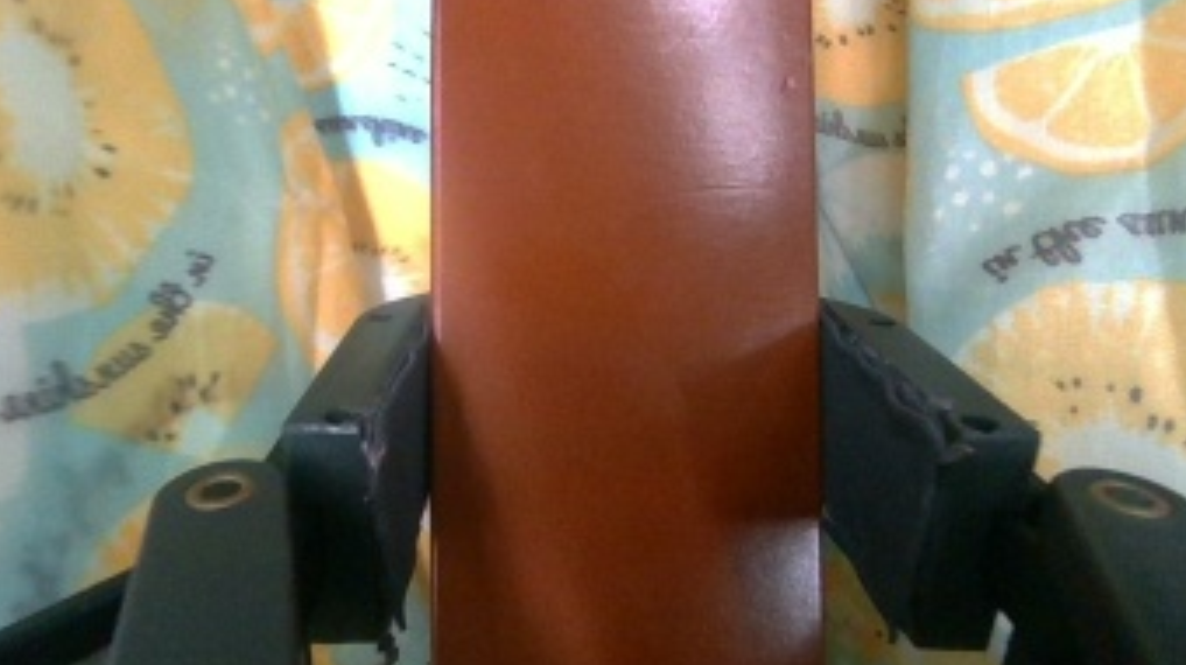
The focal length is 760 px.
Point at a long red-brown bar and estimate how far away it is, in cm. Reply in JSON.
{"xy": [624, 278], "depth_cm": 8.5}
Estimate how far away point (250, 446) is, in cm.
11.4
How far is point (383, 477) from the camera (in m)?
0.068
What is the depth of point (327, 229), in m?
0.138
